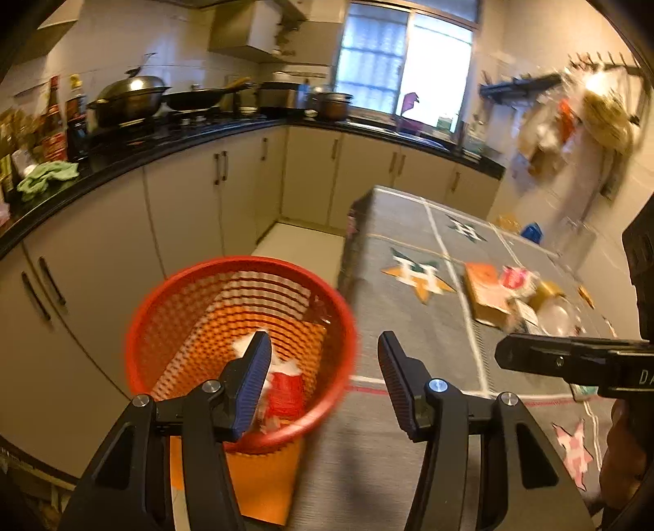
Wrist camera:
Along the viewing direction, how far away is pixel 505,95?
It's about 1036 mm away.

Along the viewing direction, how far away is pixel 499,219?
It's about 914 mm away.

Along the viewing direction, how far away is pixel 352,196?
It's about 1597 mm away.

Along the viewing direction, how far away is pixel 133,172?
It's about 469 mm away.

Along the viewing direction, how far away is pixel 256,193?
It's about 1299 mm away.

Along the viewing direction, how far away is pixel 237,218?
It's about 1178 mm away.

